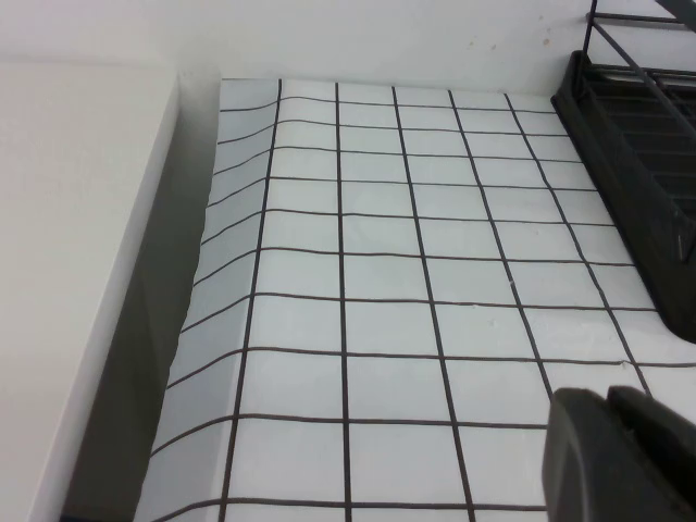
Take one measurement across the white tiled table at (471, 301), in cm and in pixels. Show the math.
Actual span ≈ 26.2 cm
Endpoints: (191, 301), (650, 301)
Apparent span = 650 - 191 = 459 px
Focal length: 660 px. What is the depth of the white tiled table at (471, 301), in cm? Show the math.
Distance from the camera = focal length × actual span / apparent span = 660 × 26.2 / 459 = 37.7 cm
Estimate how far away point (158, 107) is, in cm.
52.5
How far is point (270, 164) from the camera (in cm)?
47.1
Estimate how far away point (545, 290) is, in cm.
38.7
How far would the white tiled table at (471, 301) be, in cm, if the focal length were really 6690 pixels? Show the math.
Distance from the camera = focal length × actual span / apparent span = 6690 × 26.2 / 459 = 381.9 cm
